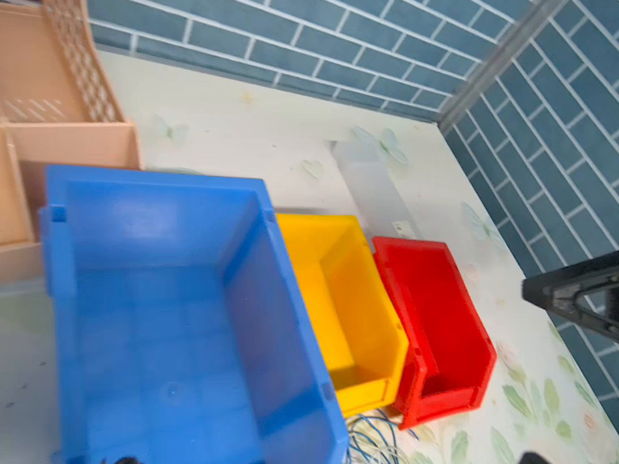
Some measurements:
end effector to the red bin at pixel (451, 352) axial ... 284 mm
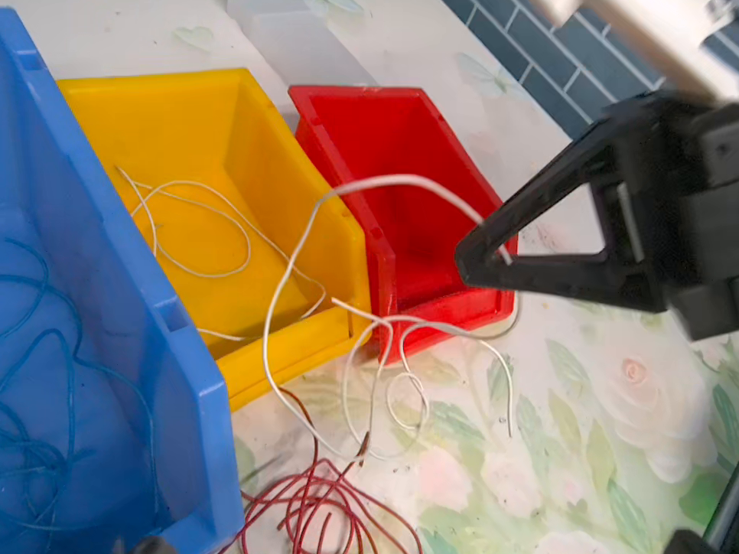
end effector to the yellow plastic bin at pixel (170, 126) axial ... 254 mm
